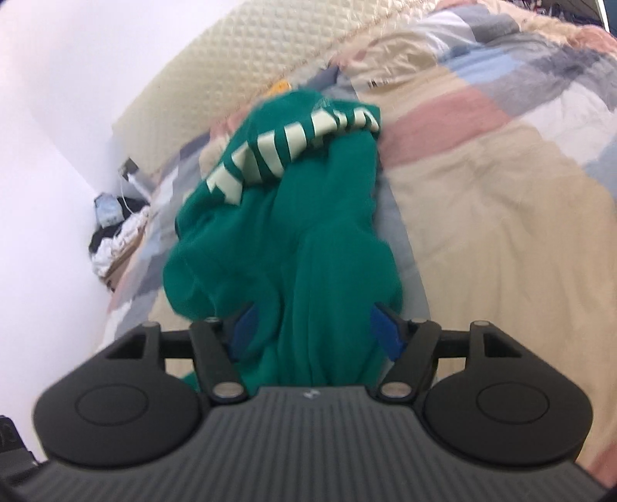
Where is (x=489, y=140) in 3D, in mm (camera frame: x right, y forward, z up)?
(252, 332, 135)

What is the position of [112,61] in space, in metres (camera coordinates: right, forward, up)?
(-1.041, 0.988, 0.898)

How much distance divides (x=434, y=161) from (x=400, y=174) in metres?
0.055

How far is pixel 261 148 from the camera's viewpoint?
408 mm

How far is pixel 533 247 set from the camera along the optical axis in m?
0.199

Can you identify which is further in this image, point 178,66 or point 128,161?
point 128,161

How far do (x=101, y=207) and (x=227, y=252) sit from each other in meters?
1.447

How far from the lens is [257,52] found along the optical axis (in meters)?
0.976

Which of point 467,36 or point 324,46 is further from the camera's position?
point 324,46

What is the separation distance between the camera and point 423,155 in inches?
15.57

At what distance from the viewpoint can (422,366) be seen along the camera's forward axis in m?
0.064

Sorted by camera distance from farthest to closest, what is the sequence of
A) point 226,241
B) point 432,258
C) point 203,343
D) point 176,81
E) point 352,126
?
point 176,81 → point 352,126 → point 226,241 → point 432,258 → point 203,343

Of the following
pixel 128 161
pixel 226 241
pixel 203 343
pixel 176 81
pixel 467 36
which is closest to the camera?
pixel 203 343

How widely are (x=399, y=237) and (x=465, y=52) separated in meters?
0.618

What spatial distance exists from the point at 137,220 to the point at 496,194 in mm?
1493

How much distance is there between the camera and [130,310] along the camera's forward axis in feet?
2.084

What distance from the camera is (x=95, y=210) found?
1297 mm

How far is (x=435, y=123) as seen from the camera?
431mm

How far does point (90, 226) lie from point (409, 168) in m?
1.751

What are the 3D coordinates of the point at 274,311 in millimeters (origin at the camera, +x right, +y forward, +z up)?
(-42, 299, -82)

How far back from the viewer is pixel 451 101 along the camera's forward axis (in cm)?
45.6

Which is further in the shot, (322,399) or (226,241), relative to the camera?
(226,241)

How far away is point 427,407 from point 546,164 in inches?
13.24
